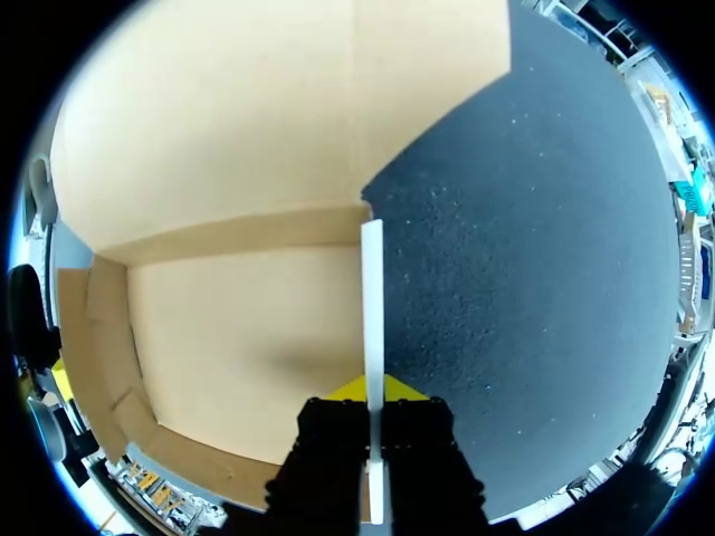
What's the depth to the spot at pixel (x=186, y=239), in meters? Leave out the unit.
0.101
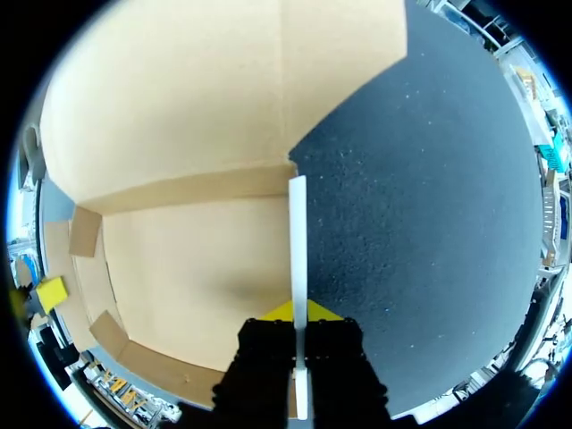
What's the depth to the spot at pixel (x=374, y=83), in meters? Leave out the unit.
0.100
